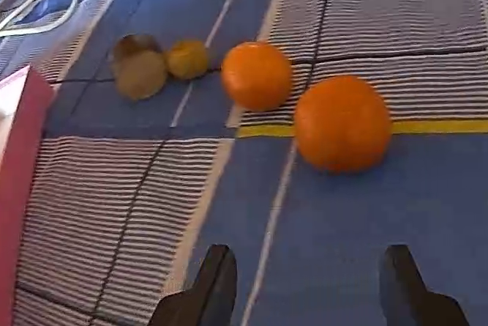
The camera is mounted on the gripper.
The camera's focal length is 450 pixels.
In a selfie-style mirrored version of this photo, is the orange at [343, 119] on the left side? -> Yes.
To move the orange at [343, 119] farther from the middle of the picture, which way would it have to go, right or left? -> Right.
